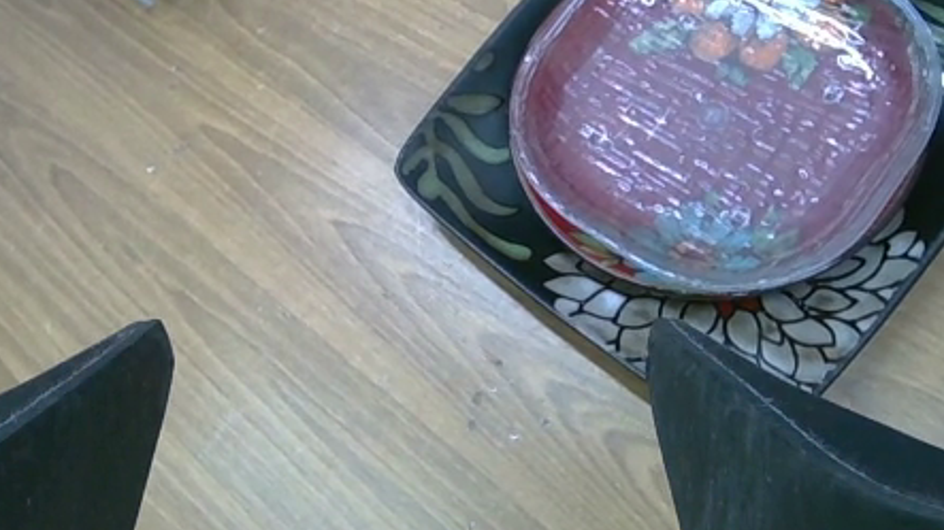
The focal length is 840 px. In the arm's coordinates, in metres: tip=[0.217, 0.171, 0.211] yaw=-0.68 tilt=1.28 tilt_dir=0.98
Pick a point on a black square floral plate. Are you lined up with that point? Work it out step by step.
Black square floral plate: at (804, 330)
Spot straight below the gripper: (563, 467)
Error right in the picture ≈ 0.091 m
Error up in the picture ≈ 0.042 m
Picture right, in the arm's axes = (cos(yaw), sin(yaw)) = (cos(-0.68), sin(-0.68)) = (0.778, -0.629)
Picture up, in the arm's axes = (-sin(yaw), cos(yaw)) = (0.629, 0.778)
Move = error right × picture right + error up × picture up = 0.091 × (0.778, -0.629) + 0.042 × (0.629, 0.778) = (0.097, -0.025) m
Target = tip + move = (0.217, 0.171) + (0.097, -0.025) = (0.314, 0.146) m
Distance to move = √(0.097² + (-0.025)²) = 0.100 m
Lined up (within 0.02 m)? 0.100 ≥ 0.02, so no
